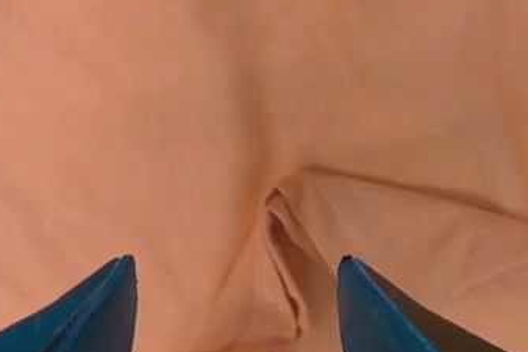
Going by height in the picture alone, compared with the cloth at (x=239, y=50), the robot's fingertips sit lower.
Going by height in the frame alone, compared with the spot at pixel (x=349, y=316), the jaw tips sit higher.
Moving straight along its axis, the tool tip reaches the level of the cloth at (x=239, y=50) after 8.9 centimeters.
